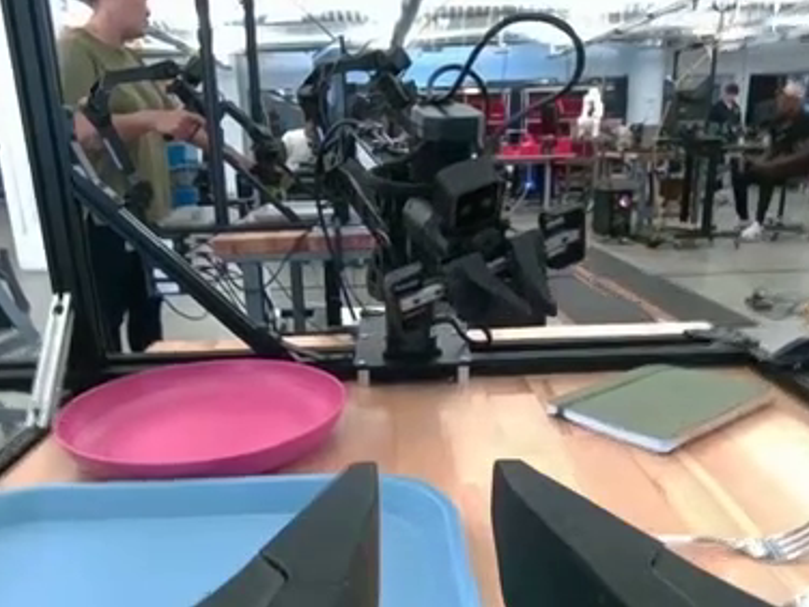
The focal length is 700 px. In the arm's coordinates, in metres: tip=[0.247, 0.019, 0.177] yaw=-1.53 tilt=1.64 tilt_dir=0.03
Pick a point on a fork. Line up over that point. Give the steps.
Fork: at (782, 547)
Spot straight below the gripper: below the image
Offset right in the image ≈ 0.222 m
Offset up in the image ≈ 0.271 m
Image right, in the arm's axes = (cos(yaw), sin(yaw)) = (cos(-1.53), sin(-1.53)) = (0.041, -0.999)
Image up, in the arm's axes = (-sin(yaw), cos(yaw)) = (0.999, 0.041)
Move = offset right · image right + offset up · image up = 0.222 · (0.041, -0.999) + 0.271 · (0.999, 0.041) = (0.280, -0.211) m
New position = tip + move = (0.247, 0.019) + (0.280, -0.211) = (0.527, -0.192) m
Length of the move = √(0.280² + (-0.211)²) = 0.351 m
Lined up to begin with (within 0.02 m)? 0.351 ≥ 0.02, so no
